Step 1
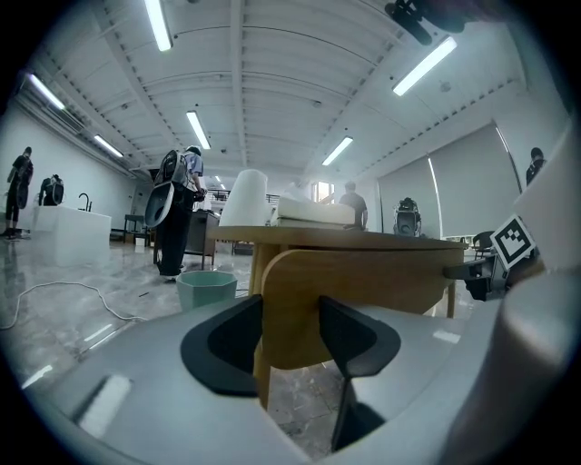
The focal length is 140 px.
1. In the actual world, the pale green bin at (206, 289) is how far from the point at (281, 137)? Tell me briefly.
Close to 354 cm.
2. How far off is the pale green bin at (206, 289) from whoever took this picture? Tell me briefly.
Looks like 37 cm.
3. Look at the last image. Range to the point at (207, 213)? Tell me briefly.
It's 165 cm away.
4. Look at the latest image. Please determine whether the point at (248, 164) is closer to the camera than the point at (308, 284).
No
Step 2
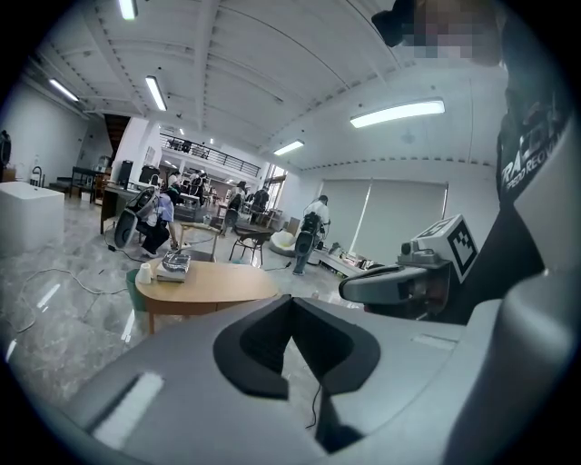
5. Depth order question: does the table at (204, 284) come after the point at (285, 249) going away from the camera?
No
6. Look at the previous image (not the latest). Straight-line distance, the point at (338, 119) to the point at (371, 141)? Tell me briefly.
Best guess: 109 cm.
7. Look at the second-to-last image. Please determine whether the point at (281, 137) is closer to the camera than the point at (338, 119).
No
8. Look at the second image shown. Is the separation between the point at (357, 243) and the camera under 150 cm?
No
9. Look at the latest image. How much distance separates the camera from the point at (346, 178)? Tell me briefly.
Roughly 358 cm from the viewpoint.
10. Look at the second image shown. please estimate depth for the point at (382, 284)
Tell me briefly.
That's 13 cm.
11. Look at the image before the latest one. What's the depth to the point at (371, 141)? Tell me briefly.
Close to 268 cm.
